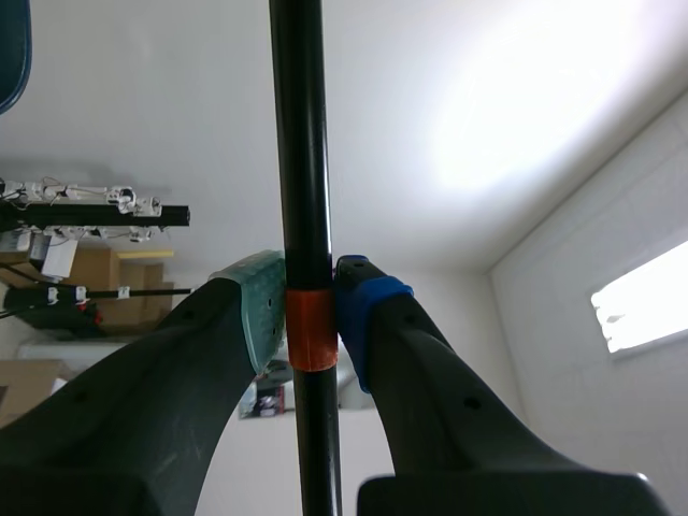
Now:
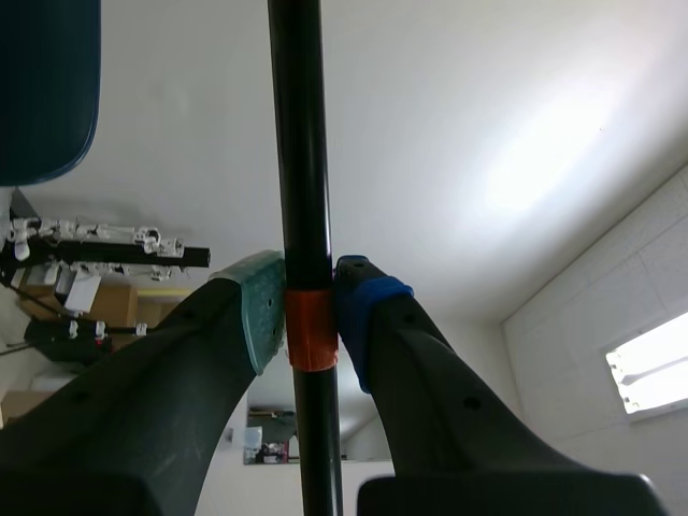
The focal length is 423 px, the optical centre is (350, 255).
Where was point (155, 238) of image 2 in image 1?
[129, 197]
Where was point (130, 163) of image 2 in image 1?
[95, 118]
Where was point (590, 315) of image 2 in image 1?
[576, 259]
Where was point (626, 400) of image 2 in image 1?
[609, 339]
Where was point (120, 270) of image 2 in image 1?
[97, 233]
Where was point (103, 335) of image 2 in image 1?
[85, 300]
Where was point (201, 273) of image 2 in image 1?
[182, 234]
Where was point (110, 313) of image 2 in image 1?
[90, 277]
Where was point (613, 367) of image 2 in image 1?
[597, 308]
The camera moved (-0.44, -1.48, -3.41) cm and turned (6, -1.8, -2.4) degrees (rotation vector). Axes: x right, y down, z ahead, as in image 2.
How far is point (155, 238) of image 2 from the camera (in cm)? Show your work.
Match in image 1: (129, 197)
Lens distortion: small
Corrected for the turn = (129, 197) rotated by (-6, 1.8, 2.4) degrees = (149, 234)
Parallax in x = 149 - 155 = -6 px, too small to triangulate
Depth ≈ 155.7 cm
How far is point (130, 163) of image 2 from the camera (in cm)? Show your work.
Match in image 1: (95, 118)
Lens distortion: small
Corrected for the turn = (95, 118) rotated by (-6, 1.8, 2.4) degrees = (124, 158)
Parallax in x = 124 - 130 = -6 px, too small to triangulate
Depth ≈ 141.0 cm
